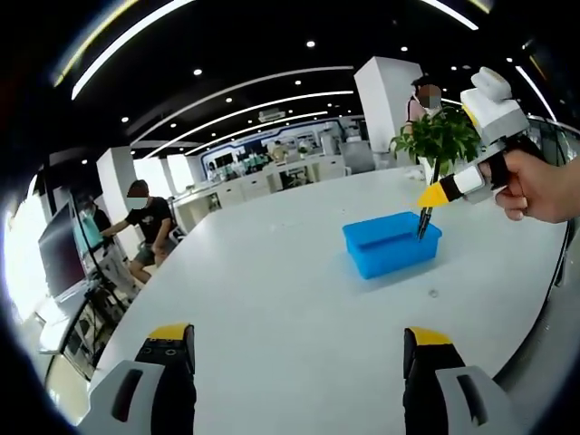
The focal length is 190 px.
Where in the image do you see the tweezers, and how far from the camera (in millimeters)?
(422,221), 216 millimeters

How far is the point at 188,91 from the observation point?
208.3 cm

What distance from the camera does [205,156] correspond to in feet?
15.100

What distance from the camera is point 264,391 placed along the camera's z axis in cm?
17.0

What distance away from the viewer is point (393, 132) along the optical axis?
2473 millimetres

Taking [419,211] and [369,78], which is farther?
[369,78]

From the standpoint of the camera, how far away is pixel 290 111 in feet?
14.524

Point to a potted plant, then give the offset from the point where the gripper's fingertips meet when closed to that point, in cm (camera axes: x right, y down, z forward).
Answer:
[436,136], offset (47.5, -40.6, 36.6)

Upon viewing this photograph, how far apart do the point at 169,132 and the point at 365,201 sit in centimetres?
489.3

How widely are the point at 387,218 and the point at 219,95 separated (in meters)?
4.038

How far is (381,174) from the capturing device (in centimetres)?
97.9

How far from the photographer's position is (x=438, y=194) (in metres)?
0.173

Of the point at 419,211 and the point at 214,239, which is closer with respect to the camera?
the point at 419,211

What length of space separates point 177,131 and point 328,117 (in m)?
4.004

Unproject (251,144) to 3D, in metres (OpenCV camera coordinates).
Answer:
(-1.268, -2.358, 4.481)

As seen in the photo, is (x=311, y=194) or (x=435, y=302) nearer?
(x=435, y=302)

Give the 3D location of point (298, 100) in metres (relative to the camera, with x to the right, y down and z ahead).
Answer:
(-0.045, -3.607, 4.203)

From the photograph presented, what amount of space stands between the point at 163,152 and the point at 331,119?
4757mm

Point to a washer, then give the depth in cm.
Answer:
[433,293], 23.4 cm

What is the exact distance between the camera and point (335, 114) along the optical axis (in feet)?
14.724

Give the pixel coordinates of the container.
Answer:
(390, 245)
